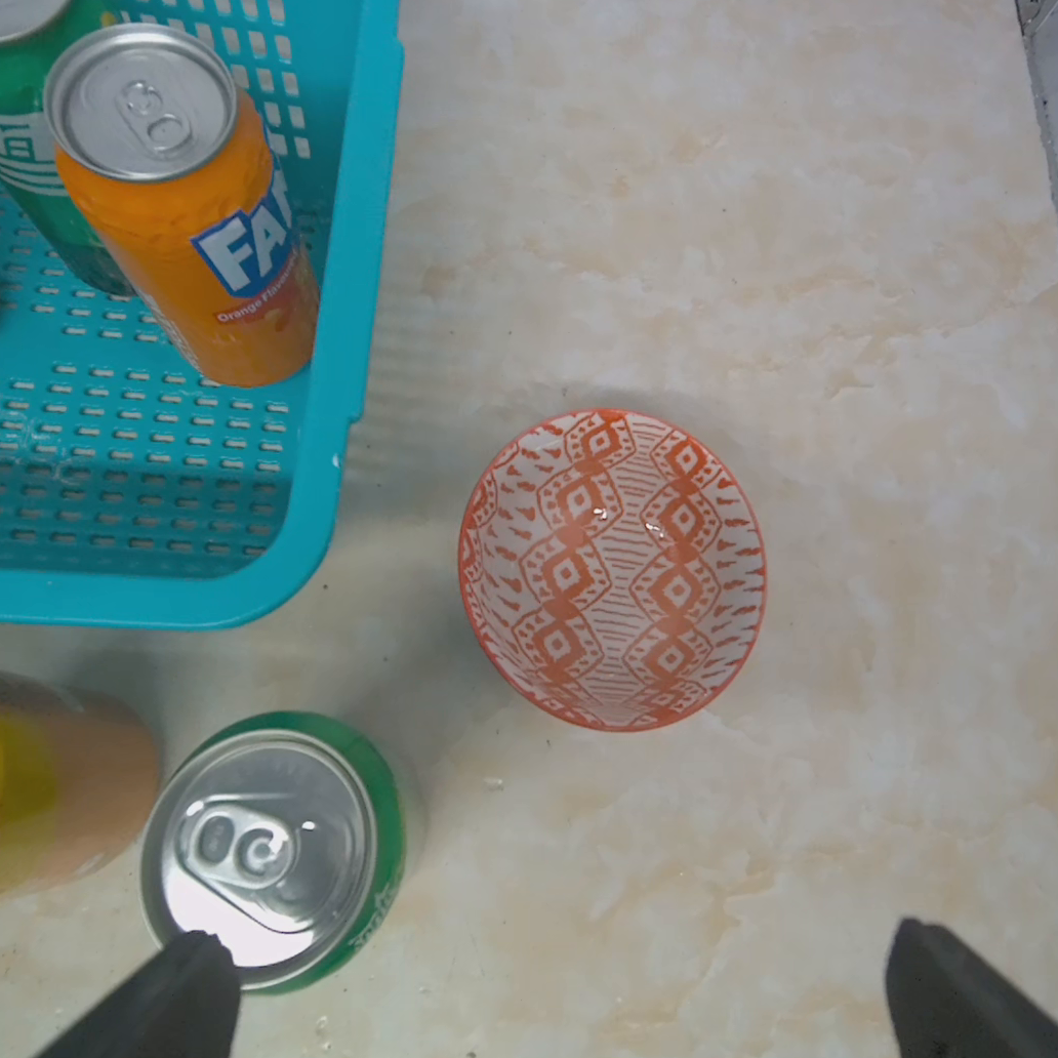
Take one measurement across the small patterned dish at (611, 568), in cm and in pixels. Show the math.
True size ≈ 11.4 cm
Opposite edges: (612, 409), (612, 730)
Apparent size = 730 − 409 = 321 px
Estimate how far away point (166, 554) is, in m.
0.284
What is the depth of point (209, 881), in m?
0.163
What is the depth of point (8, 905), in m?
0.250
